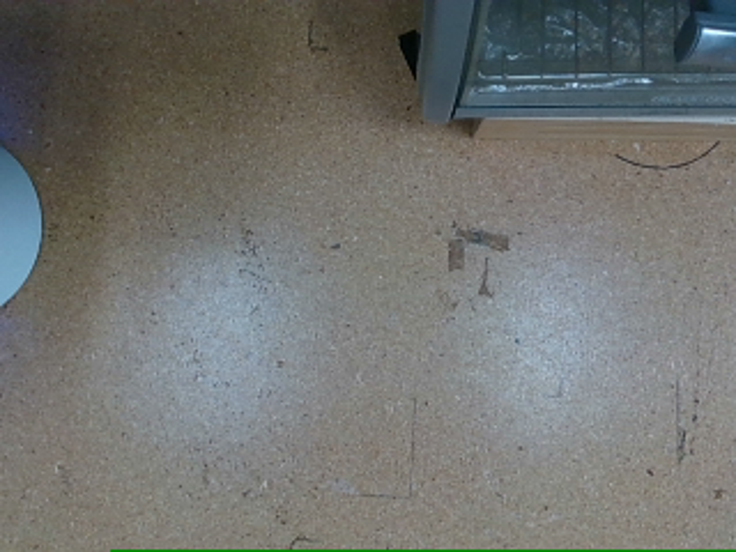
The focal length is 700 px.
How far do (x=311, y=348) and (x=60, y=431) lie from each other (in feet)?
0.633

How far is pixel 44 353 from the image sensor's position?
0.520 meters

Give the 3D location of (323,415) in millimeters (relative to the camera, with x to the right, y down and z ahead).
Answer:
(-41, 105, 519)

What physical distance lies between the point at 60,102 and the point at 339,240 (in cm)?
22.8

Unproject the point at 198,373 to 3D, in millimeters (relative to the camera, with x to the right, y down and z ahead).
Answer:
(-133, 74, 519)

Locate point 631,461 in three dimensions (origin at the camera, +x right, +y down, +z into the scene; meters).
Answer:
(0.184, 0.137, 0.517)

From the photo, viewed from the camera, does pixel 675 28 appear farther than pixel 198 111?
No

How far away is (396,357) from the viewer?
51.9cm

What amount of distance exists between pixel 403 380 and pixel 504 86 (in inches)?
8.70

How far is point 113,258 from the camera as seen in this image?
1.707 feet

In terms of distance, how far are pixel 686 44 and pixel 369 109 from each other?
0.914ft

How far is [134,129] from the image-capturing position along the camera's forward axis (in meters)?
0.520

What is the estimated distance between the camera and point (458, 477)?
0.518 metres

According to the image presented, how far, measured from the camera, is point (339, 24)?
0.520 m

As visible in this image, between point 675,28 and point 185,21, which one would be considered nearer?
point 675,28

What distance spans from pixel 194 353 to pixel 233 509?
11.8 cm

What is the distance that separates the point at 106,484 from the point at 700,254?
0.466 metres

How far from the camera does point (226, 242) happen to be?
52.0 centimetres

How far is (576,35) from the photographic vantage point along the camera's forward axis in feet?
1.470

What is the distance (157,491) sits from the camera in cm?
51.9

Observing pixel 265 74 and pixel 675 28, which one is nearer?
pixel 675 28
